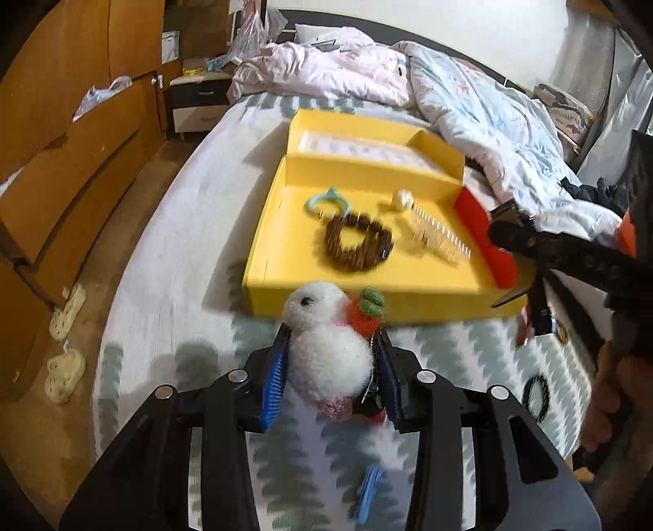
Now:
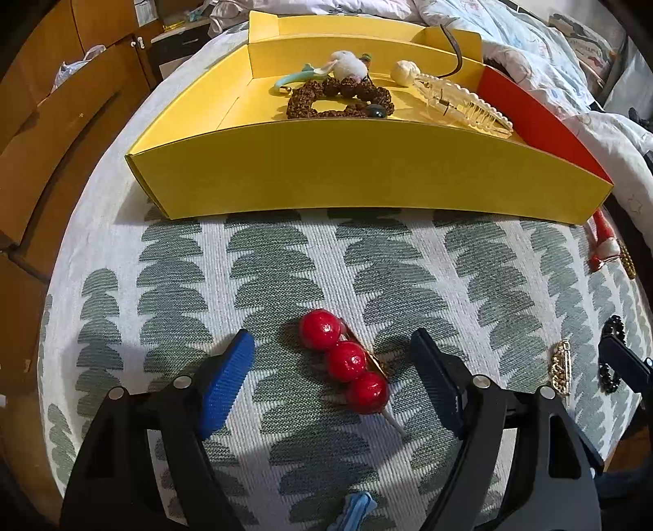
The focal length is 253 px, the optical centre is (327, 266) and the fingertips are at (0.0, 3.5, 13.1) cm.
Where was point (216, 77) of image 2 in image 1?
[272, 199]
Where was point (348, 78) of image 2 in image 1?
[364, 215]
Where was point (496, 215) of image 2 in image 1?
[448, 320]
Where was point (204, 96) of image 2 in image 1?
[268, 220]
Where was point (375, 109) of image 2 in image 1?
[382, 250]
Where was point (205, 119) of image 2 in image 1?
[268, 239]
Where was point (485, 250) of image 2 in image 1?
[438, 342]
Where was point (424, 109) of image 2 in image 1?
[412, 238]
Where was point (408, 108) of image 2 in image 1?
[403, 237]
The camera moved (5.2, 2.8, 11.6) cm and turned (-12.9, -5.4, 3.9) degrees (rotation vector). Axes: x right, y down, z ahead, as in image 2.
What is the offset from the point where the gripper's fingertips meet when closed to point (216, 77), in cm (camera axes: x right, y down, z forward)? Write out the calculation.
Same point in image 1: (272, 199)
Lens distortion: too large to triangulate
Depth by eye ~ 16.4 cm
Right of the camera ~ -10.0 cm
Down from the camera ~ -17.0 cm
Offset = (right, down, depth) - fingertips = (-10.0, -17.0, 16.4) - (0.0, 3.5, 13.1) = (-10.0, -20.5, 3.3) cm
If I closed now, would that point be between the fingertips? no
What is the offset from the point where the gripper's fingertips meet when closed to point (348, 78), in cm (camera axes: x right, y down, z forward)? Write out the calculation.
Same point in image 1: (364, 215)
Lens distortion: too large to triangulate
Depth by eye ~ 18.7 cm
Right of the camera ~ 1.9 cm
Down from the camera ~ -17.4 cm
Offset = (right, down, depth) - fingertips = (1.9, -17.4, 18.7) - (0.0, 3.5, 13.1) = (1.9, -20.9, 5.6) cm
If I closed now, would that point be between the fingertips? no
